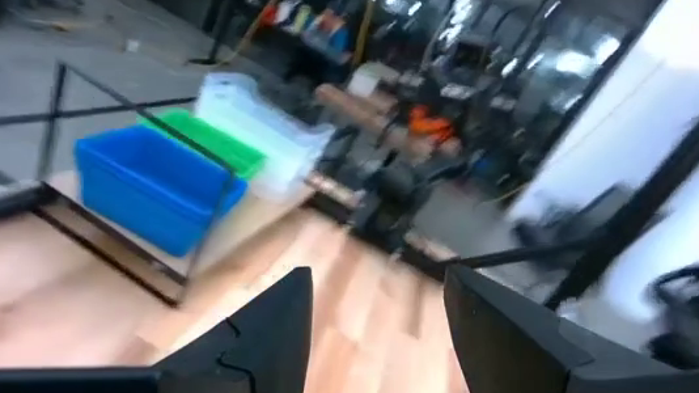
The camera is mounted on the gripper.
Question: the depth at the point at column 96, row 1? Answer in a sentence.
Answer: In camera coordinates, the point at column 96, row 1 has a depth of 414 centimeters.

Question: What is the true 3D distance from the point at column 322, row 91 to the point at column 160, row 59? Answer in a sentence.
Answer: Measured in 3D, the distance from the point at column 322, row 91 to the point at column 160, row 59 is 287 centimeters.

Question: Say the depth of the point at column 343, row 113. Answer in a sentence.
Answer: The camera is separated from the point at column 343, row 113 by 221 centimeters.

Question: Estimate how far from the lens the point at column 382, row 322 is. Answer in a sentence.
Answer: Along the camera's viewing axis, the point at column 382, row 322 is 62 centimeters out.

